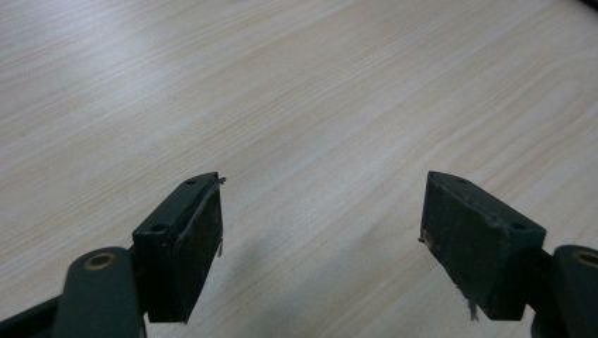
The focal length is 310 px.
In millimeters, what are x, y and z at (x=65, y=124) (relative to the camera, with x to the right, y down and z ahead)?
(-118, -23, 154)

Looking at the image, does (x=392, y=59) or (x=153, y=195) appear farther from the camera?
(x=392, y=59)

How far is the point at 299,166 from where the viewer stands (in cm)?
14.0

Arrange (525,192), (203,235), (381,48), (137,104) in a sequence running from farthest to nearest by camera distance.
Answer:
1. (381,48)
2. (137,104)
3. (525,192)
4. (203,235)

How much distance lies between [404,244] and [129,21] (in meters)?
0.210

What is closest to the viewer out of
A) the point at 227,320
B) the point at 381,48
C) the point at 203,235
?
the point at 203,235

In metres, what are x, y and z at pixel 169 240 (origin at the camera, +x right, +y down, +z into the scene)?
(-0.027, 0.015, 0.065)

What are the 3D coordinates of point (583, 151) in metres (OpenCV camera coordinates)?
(0.133, -0.008, 0.142)

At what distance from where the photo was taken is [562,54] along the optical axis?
0.577 ft

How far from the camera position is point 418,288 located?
11.3 centimetres

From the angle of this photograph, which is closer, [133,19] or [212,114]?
[212,114]

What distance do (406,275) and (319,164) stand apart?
0.058 metres

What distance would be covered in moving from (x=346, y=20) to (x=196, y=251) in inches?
6.84

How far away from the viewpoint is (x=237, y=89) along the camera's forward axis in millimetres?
164

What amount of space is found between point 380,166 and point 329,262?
0.163 ft

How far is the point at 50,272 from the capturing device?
0.117 metres

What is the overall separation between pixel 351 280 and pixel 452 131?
88 mm

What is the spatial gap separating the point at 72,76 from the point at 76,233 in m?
0.098

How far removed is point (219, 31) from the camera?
0.623ft

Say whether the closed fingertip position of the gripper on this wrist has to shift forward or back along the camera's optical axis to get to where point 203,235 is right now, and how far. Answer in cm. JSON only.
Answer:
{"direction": "back", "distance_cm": 3.2}

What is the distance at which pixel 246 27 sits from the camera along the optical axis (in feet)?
0.627

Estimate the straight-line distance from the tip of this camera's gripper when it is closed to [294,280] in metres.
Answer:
0.036

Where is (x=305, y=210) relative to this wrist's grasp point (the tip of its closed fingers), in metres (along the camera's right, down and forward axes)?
(-0.007, 0.010, 0.015)

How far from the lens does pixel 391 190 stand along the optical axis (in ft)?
0.436

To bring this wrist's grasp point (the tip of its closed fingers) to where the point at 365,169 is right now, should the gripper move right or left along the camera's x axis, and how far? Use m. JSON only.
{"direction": "right", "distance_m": 0.021}

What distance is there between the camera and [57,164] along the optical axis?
0.142 metres

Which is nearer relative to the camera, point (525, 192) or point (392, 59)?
point (525, 192)
